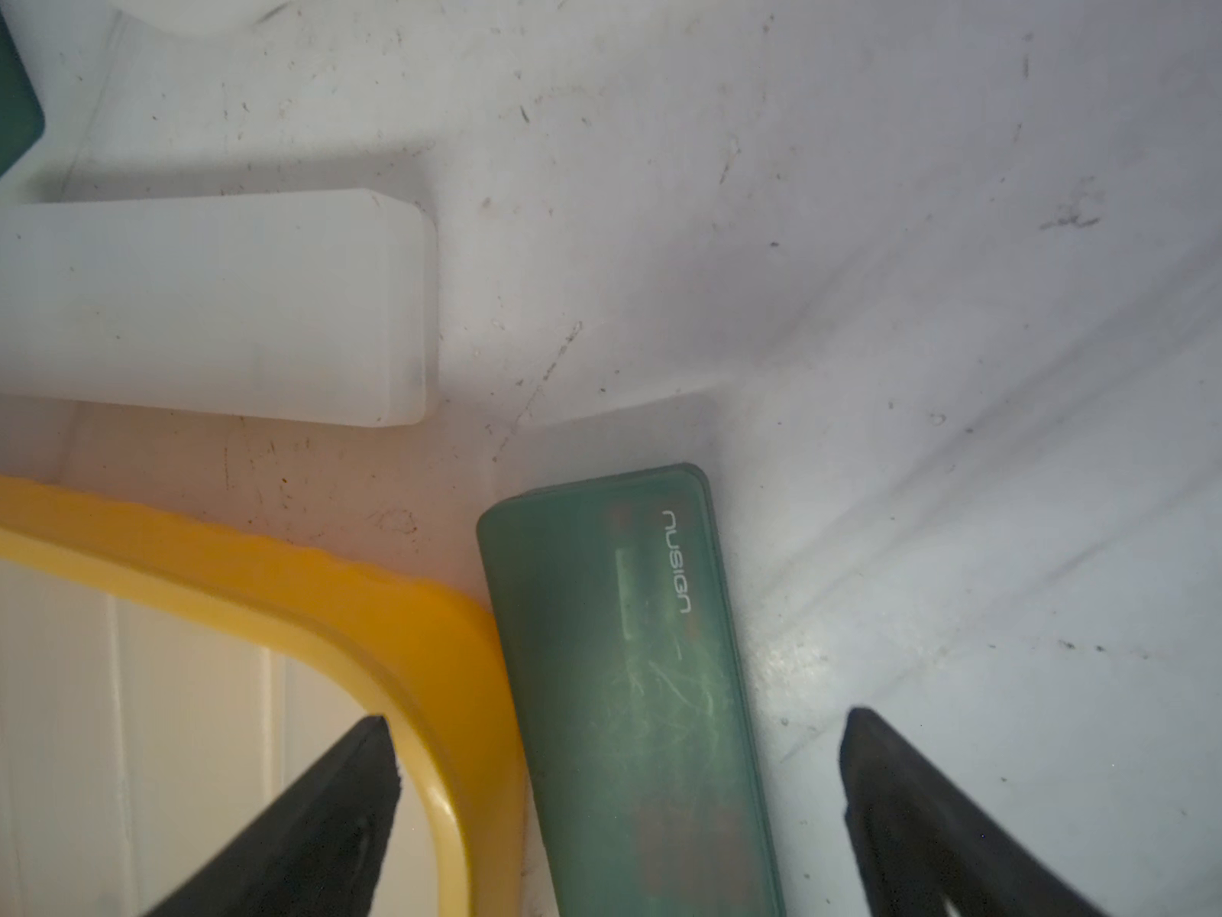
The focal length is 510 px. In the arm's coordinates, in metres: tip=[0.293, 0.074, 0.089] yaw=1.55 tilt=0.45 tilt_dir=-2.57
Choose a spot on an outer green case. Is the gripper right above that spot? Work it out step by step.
Outer green case: at (601, 555)
Going straight down, the gripper lands at: (659, 627)
Offset right in the picture ≈ -0.016 m
Offset up in the picture ≈ 0.018 m
Picture right, in the arm's axes = (cos(yaw), sin(yaw)) = (cos(1.55), sin(1.55)) = (0.021, 1.000)
Picture up, in the arm's axes = (-sin(yaw), cos(yaw)) = (-1.000, 0.021)
Move = offset right × picture right + offset up × picture up = -0.016 × (0.021, 1.000) + 0.018 × (-1.000, 0.021) = (-0.018, -0.016) m
Goal = tip + move = (0.293, 0.074) + (-0.018, -0.016) = (0.275, 0.058) m
Distance to move = √((-0.018)² + (-0.016)²) = 0.024 m
Lined up (within 0.02 m)? 0.024 ≥ 0.02, so no
